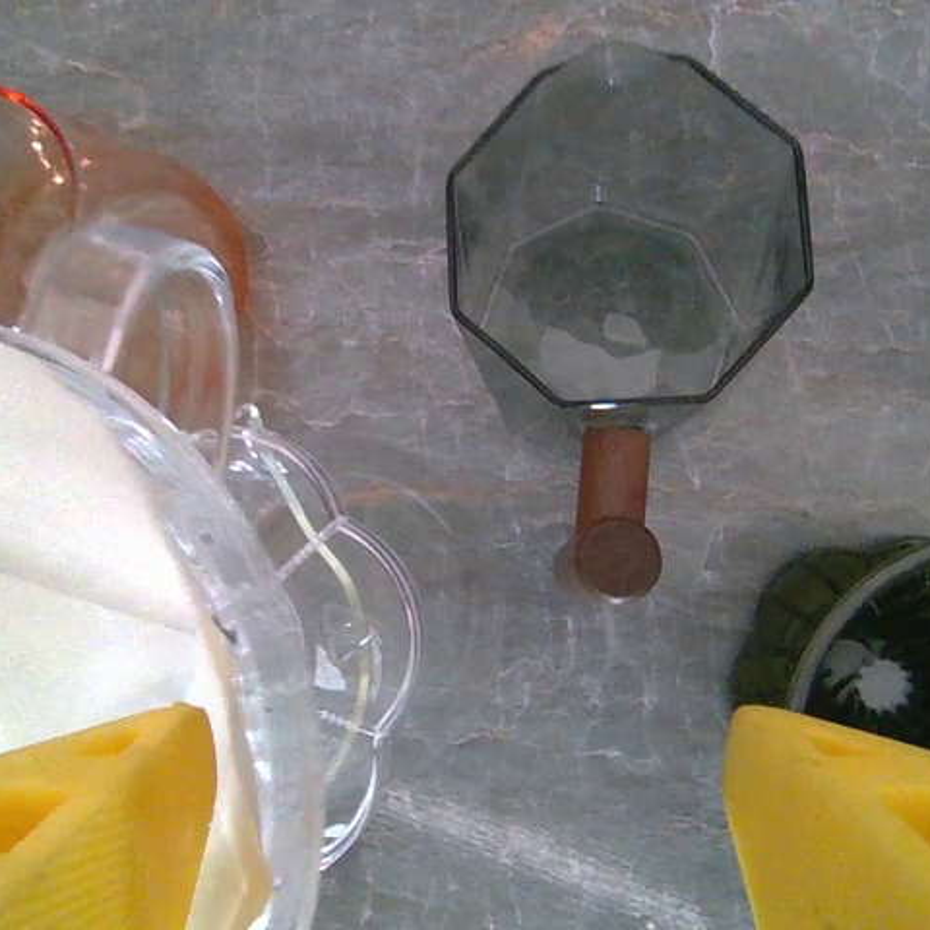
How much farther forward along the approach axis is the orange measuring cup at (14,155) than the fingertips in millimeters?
254 mm
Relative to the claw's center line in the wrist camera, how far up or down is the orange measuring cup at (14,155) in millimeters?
up by 50 mm
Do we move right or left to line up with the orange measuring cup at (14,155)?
left
